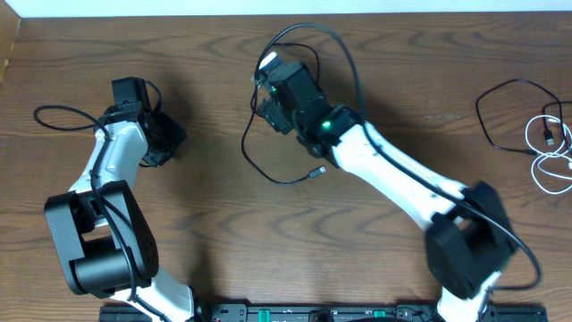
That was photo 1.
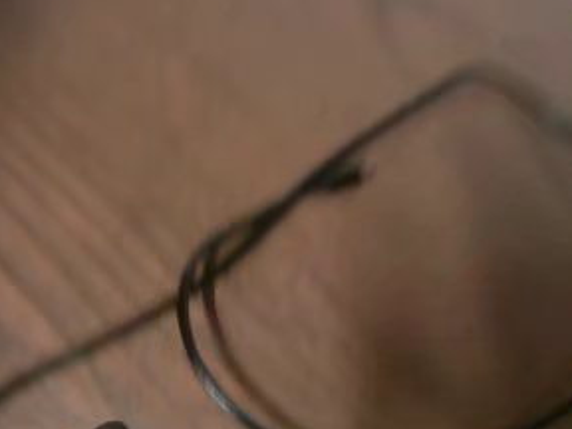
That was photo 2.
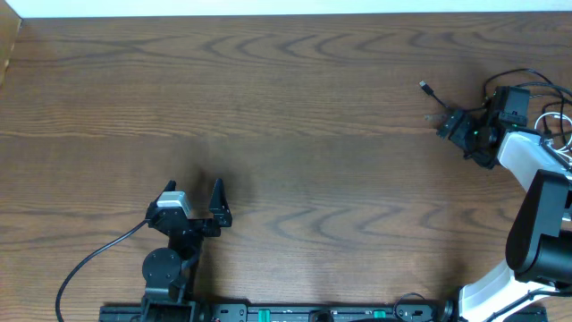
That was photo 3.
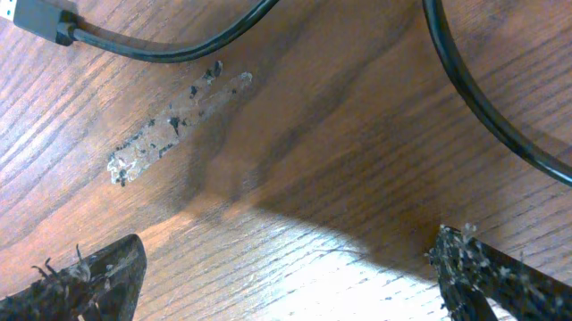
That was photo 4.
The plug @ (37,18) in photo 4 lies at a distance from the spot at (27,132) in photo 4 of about 5.7 cm.
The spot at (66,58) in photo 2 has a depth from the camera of 31.0 cm.
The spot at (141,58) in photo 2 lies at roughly 31.5 cm from the camera.
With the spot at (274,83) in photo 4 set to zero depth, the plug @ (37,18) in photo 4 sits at 2.3 cm.
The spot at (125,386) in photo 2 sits 25.3 cm from the camera.
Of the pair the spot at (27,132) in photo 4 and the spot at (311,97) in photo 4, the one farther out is the spot at (27,132) in photo 4.
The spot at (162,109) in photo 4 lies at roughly 12.1 cm from the camera.
